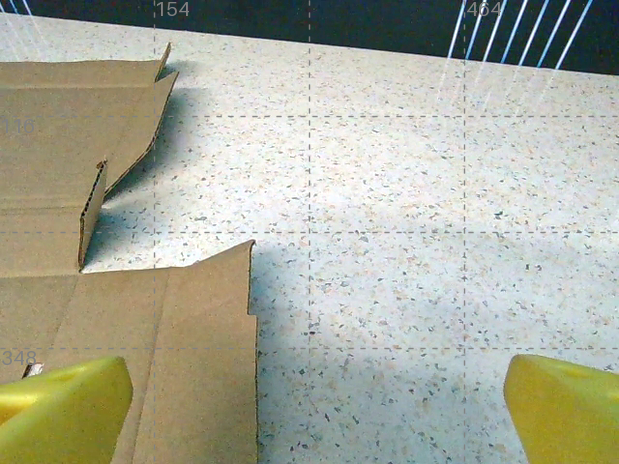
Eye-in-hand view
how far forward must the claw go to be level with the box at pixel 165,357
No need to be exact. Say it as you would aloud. Six centimetres.
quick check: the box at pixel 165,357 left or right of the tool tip Left.
